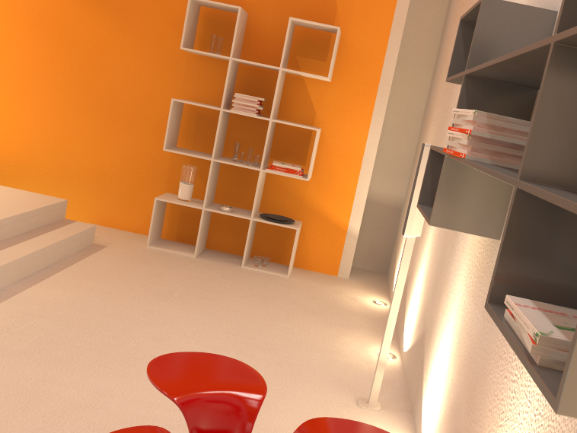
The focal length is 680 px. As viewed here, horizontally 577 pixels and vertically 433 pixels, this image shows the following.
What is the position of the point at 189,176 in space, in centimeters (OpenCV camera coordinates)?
(-80, -33, 550)

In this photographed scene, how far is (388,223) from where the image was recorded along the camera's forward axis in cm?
620

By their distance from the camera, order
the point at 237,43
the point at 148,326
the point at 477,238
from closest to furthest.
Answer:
the point at 477,238 → the point at 148,326 → the point at 237,43

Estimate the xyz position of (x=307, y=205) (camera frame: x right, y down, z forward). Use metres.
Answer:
(0.17, -0.10, 5.74)

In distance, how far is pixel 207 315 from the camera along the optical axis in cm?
418

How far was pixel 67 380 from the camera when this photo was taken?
118 inches

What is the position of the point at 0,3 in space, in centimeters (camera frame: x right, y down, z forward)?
(-240, -178, 574)

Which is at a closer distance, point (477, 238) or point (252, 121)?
point (477, 238)

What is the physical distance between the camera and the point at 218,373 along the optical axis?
227 centimetres

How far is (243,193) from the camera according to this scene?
5.78 m

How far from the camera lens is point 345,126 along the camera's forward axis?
5.61 meters

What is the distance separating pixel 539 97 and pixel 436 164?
1.53 metres

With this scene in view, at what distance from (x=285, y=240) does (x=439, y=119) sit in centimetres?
179

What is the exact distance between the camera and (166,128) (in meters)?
5.76

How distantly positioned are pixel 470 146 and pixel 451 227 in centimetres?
45

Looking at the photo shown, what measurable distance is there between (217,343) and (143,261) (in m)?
1.55

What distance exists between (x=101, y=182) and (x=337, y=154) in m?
2.05

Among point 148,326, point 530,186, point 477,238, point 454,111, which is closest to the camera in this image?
point 530,186

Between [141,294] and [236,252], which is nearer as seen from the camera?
[141,294]

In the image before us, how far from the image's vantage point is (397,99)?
603 centimetres

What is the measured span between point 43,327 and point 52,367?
49 centimetres

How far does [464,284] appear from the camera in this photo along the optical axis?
2746 millimetres

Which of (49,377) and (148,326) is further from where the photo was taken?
(148,326)
